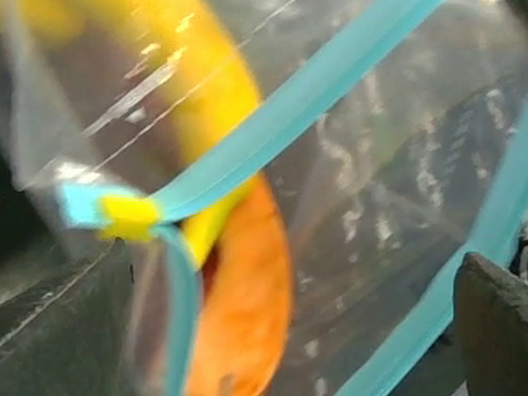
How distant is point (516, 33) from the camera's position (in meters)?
0.180

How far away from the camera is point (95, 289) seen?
0.398ft

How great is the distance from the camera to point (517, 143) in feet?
0.617

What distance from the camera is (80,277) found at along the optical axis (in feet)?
0.397

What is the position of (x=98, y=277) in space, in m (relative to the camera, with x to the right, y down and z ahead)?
(-0.029, 0.014, 0.125)

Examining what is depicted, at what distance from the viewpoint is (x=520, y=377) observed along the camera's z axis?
0.095 meters

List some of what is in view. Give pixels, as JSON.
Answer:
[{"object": "zip-top bag", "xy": [386, 195]}]

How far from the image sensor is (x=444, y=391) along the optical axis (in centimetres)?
61.9

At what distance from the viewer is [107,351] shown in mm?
130

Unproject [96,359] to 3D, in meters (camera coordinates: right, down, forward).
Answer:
(-0.029, 0.028, 0.123)

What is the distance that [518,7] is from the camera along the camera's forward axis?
0.169m
